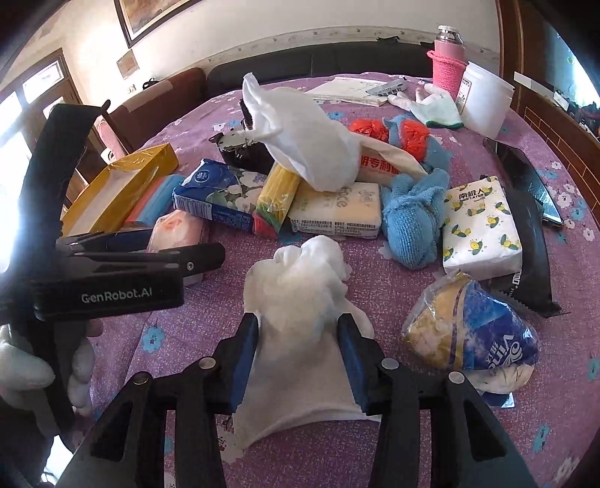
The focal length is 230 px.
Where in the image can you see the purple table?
(563, 393)

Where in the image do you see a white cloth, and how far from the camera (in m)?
(300, 300), 0.118 m

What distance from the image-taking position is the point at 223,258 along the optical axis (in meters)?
0.162

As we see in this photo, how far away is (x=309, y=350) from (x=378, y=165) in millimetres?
155

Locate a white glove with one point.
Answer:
[26, 369]

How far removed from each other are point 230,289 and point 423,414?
0.145 metres

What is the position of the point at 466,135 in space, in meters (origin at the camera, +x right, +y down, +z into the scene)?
(0.241, -0.176, 0.224)

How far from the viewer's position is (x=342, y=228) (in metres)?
0.153

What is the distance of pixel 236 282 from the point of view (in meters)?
0.158

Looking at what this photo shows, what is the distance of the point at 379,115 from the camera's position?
286 millimetres

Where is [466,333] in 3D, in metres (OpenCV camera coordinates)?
(0.077, 0.034, 0.079)

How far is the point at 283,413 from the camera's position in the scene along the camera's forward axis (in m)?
0.099

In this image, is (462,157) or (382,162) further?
(462,157)

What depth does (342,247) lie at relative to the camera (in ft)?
0.520

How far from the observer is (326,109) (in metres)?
0.328

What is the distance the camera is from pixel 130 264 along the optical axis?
0.087 meters

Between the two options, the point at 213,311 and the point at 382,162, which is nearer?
the point at 213,311

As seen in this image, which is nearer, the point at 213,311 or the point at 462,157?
the point at 213,311

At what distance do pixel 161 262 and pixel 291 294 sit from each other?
0.225ft

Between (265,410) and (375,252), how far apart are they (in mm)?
120
